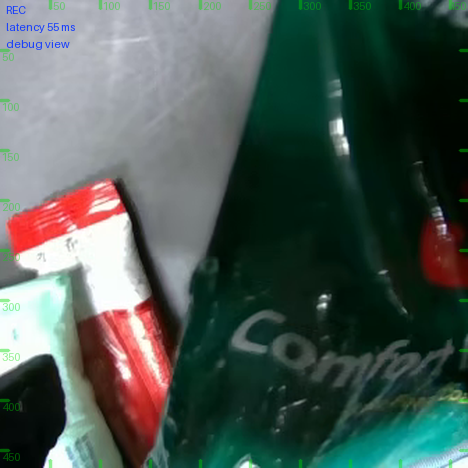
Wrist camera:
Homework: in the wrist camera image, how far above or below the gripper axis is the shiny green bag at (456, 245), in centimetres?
up: 1.4

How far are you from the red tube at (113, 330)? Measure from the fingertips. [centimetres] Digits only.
5.4

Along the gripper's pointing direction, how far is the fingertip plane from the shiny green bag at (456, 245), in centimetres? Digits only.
3.2

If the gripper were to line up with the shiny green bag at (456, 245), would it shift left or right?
right

